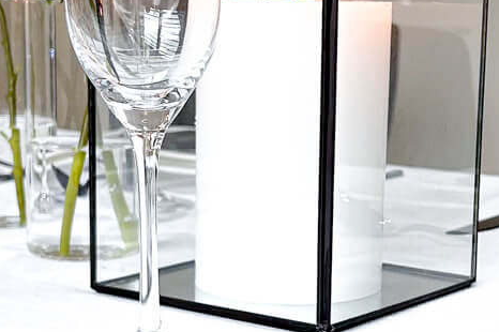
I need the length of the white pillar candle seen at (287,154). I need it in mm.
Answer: approximately 127 millimetres
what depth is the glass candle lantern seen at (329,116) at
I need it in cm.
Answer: approximately 72.3 centimetres
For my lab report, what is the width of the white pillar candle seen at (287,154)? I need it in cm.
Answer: approximately 7.8 centimetres
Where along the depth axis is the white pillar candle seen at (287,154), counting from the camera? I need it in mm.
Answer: approximately 737 millimetres
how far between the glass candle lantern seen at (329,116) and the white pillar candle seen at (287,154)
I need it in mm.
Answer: approximately 27 millimetres
